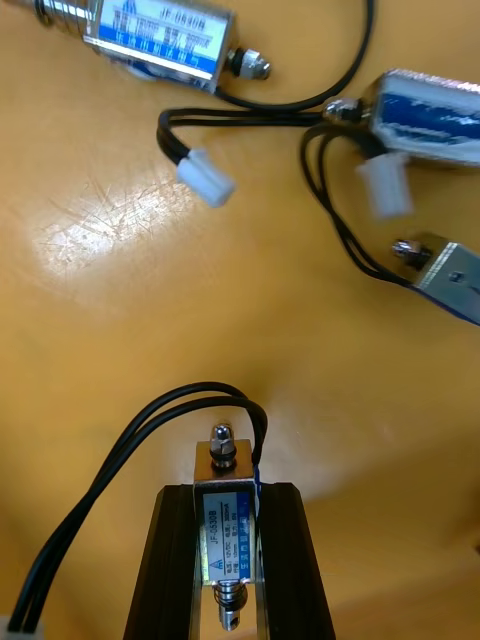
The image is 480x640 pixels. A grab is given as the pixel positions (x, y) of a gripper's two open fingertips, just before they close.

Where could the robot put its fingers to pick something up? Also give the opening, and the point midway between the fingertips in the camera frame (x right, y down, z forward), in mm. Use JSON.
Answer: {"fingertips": [[161, 212], [247, 119]], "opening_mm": 28, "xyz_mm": [-6, -32, 88]}

